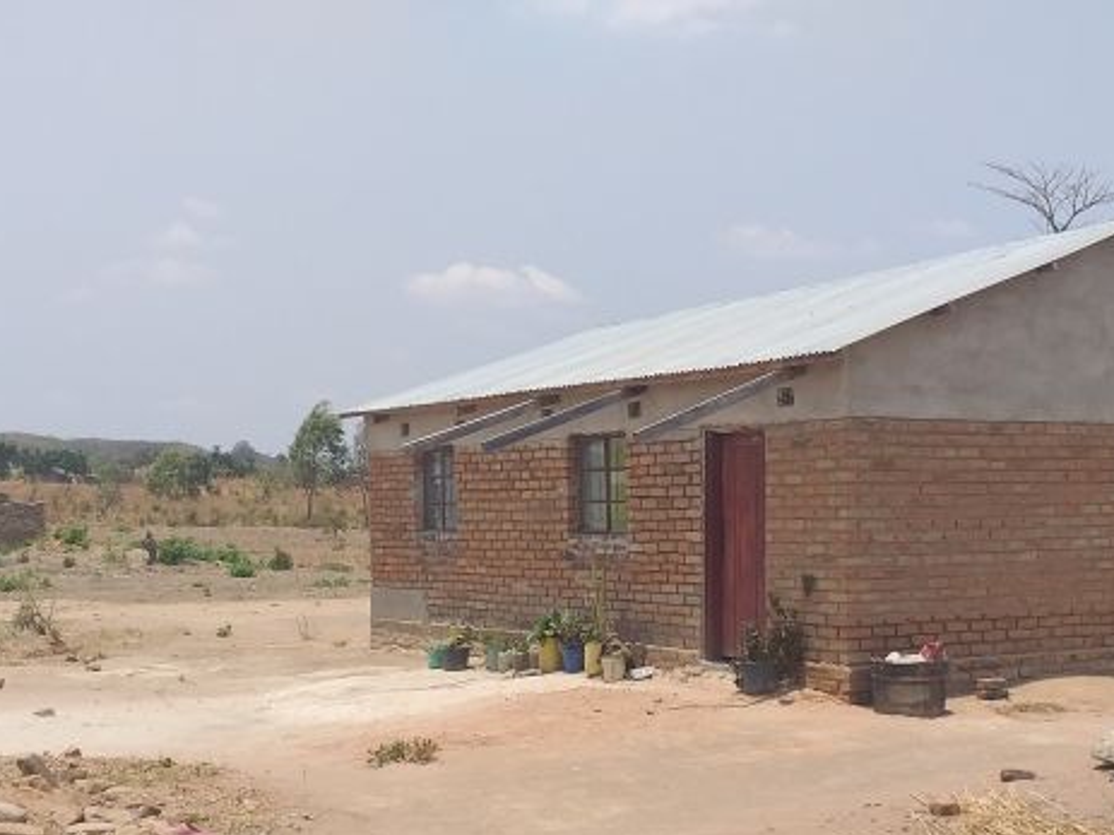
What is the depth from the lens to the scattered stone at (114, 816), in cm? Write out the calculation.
Opposite edges: (80, 814), (147, 815)
Actual size across the line of sight ~ 34.0 cm
Apparent size = sqrt((147 - 80)**2 + (815 - 814)**2) = 67 px
Focal length ~ 1480 px
Depth = focal length * actual size / apparent size = 1480 * 34.0 / 67 = 751.0 cm
